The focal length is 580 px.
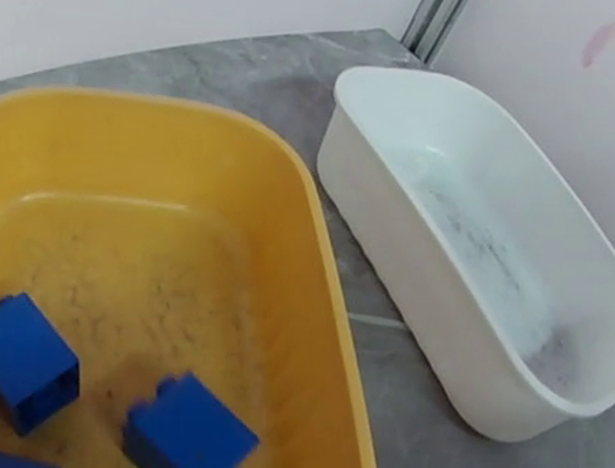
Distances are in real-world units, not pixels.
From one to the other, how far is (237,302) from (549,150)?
16.17 inches

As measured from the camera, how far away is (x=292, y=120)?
0.40 m

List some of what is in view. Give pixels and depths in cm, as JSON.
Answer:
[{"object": "yellow tray", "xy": [333, 343], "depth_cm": 21.3}]

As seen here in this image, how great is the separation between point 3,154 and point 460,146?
31.6 cm

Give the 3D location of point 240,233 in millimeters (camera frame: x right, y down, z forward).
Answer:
(-35, 0, 298)

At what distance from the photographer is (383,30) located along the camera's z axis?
57.4cm

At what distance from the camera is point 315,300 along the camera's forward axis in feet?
0.76

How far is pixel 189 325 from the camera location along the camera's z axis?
26.1cm

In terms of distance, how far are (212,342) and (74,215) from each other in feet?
0.31

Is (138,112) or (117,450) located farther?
(138,112)

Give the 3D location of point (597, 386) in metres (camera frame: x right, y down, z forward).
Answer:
(0.189, 0.089, 0.325)

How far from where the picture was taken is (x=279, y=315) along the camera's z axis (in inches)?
10.20

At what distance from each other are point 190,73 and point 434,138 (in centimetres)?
18.4

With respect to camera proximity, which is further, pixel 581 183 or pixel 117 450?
pixel 581 183

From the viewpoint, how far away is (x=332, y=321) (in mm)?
216

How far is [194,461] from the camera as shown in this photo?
189 millimetres

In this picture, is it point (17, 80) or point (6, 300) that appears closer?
point (6, 300)

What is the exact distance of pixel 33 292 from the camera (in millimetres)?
240
